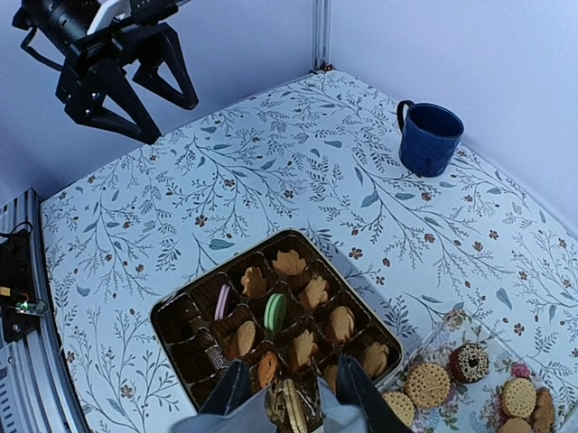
Given the gripper's current pointing direction, how far ahead of the fingertips is the brown cookie at (254, 283)? Roughly is fine.
=> Approx. 18 centimetres.
Need the left-right offset of the brown cookie at (254, 283) wrt the fingertips. Roughly is fine.
=> From here, 4 centimetres left.
